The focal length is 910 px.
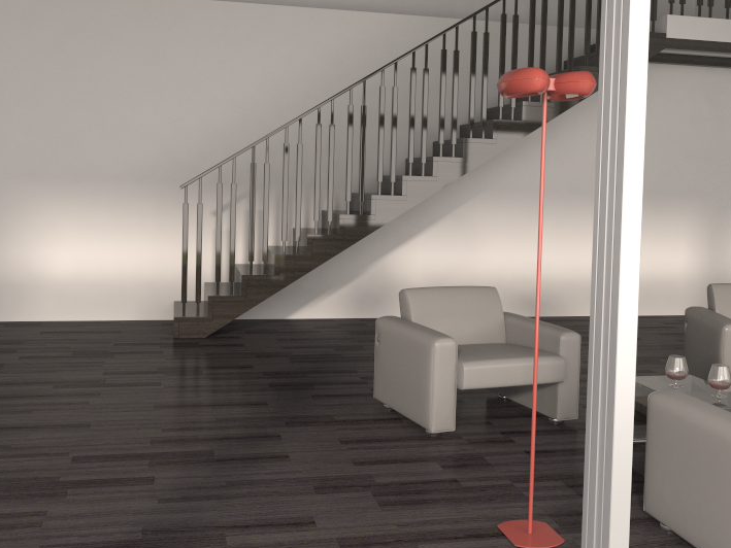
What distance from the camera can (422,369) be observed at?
4960 millimetres

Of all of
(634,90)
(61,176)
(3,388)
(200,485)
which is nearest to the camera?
(634,90)

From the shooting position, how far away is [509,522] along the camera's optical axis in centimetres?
370

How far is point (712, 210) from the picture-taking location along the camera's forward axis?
973cm

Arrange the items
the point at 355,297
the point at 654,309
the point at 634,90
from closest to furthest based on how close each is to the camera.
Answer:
the point at 634,90
the point at 355,297
the point at 654,309

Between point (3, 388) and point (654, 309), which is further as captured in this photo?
point (654, 309)

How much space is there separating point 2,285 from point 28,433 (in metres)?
3.87

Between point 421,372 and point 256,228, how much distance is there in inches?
163

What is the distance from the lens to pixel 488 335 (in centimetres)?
563

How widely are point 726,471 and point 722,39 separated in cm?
641

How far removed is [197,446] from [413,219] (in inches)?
188

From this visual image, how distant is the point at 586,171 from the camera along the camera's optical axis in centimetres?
939

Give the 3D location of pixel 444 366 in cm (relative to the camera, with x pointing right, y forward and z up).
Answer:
(42, 487, -49)

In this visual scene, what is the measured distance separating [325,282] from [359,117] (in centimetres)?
164

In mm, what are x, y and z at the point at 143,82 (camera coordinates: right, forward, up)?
(-2039, 8423, 1763)

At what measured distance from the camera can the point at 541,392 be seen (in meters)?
5.33

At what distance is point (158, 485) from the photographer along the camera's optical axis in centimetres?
411

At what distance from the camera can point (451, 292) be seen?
5630 mm

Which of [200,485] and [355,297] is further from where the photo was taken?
[355,297]

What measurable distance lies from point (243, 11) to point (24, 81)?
206cm

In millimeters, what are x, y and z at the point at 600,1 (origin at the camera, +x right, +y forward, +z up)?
(2162, 8192, 2507)

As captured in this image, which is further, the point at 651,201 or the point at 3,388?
the point at 651,201

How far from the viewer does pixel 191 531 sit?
360cm
